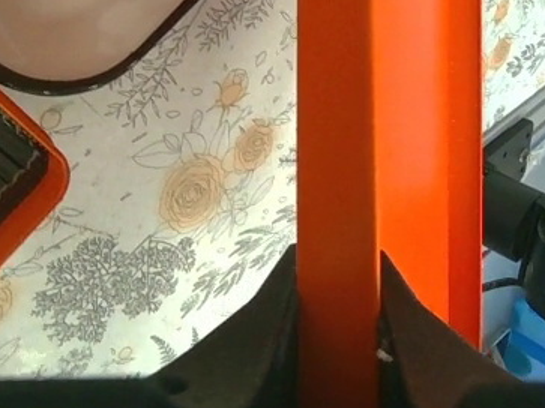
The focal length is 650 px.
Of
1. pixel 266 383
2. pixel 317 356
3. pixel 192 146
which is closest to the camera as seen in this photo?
pixel 266 383

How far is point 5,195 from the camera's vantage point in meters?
0.21

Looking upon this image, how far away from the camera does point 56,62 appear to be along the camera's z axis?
0.25 m

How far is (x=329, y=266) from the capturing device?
0.353ft

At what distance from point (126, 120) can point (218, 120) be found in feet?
0.17

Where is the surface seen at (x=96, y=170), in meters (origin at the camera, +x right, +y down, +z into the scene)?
(-0.073, -0.015, 0.284)

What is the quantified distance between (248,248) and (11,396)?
1.129 ft

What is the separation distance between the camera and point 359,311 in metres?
0.11

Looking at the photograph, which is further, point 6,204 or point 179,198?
point 179,198

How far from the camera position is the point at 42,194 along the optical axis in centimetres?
20.5

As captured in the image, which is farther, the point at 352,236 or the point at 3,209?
the point at 3,209

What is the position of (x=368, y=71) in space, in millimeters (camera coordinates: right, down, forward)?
(16, -22, 106)

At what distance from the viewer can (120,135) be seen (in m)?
0.28

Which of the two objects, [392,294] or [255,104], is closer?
[392,294]

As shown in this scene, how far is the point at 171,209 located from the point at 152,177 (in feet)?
0.08

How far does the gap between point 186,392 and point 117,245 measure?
247 mm

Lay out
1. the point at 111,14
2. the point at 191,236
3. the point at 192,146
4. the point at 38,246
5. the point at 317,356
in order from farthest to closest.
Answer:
the point at 191,236, the point at 192,146, the point at 38,246, the point at 111,14, the point at 317,356

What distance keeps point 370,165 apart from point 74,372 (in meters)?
0.26

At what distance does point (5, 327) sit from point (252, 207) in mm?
137

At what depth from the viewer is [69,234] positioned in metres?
0.29

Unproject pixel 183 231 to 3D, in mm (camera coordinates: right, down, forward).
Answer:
(-44, 14, 337)

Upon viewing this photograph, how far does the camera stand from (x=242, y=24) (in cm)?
30.3

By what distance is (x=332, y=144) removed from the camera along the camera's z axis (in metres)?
0.11
